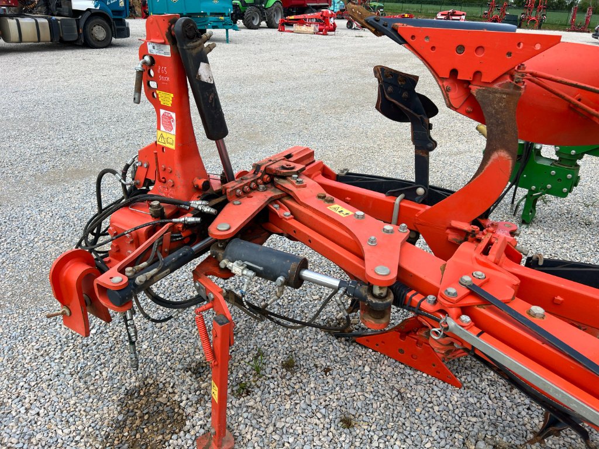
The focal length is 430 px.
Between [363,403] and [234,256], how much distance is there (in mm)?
1140

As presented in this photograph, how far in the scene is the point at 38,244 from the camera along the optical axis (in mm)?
3734

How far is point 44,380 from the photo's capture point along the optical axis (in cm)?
248

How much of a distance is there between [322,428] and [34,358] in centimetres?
180

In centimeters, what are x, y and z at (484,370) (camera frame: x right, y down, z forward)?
(112, 89, 262)

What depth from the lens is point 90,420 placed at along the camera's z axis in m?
2.27

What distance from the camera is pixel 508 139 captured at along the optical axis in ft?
6.38

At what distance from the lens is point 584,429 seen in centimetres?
174

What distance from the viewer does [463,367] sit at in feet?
8.63

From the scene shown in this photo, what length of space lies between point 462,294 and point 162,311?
84.0 inches

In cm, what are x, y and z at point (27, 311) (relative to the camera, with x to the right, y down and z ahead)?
(-190, 61, 300)

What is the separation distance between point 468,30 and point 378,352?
188cm

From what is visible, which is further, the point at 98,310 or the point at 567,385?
the point at 98,310

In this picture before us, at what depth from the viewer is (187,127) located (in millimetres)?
2340

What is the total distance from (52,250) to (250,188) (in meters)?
2.26

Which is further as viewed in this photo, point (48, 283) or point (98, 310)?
point (48, 283)

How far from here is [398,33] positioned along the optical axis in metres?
2.01

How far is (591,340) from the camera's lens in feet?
5.00

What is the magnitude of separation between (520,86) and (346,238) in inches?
39.5

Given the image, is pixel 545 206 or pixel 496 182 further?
pixel 545 206

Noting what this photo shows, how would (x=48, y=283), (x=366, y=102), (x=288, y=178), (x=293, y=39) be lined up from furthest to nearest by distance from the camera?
(x=293, y=39)
(x=366, y=102)
(x=48, y=283)
(x=288, y=178)

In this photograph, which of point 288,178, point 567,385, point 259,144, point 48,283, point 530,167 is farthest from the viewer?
point 259,144

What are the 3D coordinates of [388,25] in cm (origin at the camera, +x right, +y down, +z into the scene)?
(42, -95, 204)
